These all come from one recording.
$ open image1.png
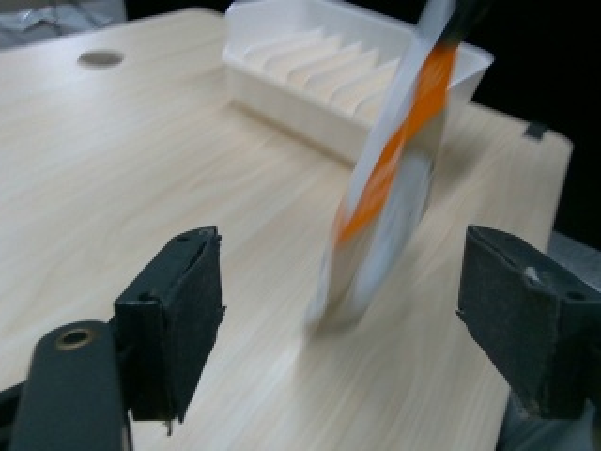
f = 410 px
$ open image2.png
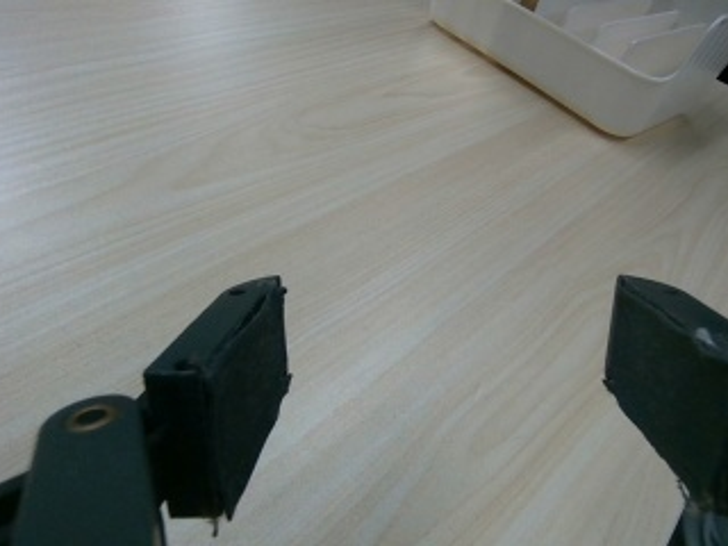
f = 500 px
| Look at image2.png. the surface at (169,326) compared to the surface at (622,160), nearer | the surface at (169,326) |
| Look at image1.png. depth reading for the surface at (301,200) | 33.5 centimeters |
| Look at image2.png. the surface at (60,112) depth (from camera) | 26.8 centimeters |
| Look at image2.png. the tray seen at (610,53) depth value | 33.5 centimeters |
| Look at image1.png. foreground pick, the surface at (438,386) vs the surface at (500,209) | the surface at (438,386) |
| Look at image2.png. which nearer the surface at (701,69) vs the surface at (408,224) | the surface at (408,224) |
